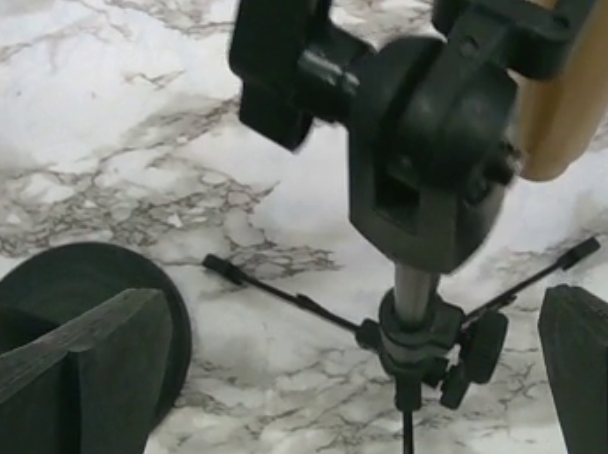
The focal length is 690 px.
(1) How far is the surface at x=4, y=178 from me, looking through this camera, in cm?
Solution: ~40.0 cm
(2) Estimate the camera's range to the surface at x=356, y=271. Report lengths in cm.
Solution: ~35.8 cm
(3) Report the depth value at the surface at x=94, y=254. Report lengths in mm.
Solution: ~363 mm
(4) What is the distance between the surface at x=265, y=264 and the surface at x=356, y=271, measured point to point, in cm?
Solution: ~4.8 cm
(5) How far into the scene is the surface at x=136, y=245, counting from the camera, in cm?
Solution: ~37.8 cm
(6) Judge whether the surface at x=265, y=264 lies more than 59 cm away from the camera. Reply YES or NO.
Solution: NO
